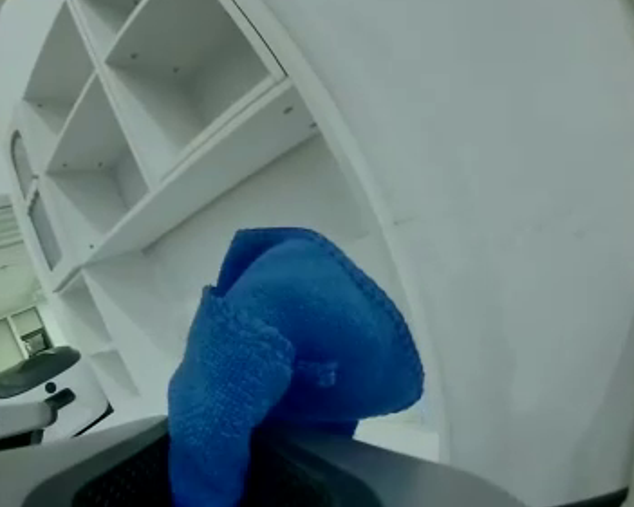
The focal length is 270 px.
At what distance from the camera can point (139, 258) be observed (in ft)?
2.441

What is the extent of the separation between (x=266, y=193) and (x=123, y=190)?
0.528 meters

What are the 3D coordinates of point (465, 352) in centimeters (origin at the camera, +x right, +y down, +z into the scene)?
(32.6, 19.9, 57.7)

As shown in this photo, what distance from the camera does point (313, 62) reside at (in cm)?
53.1

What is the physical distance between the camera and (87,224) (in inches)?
23.84

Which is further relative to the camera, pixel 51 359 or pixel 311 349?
pixel 51 359

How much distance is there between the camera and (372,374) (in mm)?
95

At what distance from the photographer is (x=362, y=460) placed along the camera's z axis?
0.217 feet

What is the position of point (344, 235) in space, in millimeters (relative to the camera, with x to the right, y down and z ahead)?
(58, -38, 609)

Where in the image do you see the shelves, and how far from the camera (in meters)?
(165, 64), 0.496 meters

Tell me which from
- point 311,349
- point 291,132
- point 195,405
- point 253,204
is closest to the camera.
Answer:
point 195,405

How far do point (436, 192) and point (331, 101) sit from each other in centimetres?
26.3

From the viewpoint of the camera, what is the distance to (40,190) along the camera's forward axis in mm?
520

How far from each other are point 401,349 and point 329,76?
58.3cm

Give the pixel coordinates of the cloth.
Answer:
(273, 352)

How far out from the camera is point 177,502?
58 mm

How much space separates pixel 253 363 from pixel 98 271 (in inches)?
30.72

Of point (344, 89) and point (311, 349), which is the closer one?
point (311, 349)

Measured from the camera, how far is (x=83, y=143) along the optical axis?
54.5cm
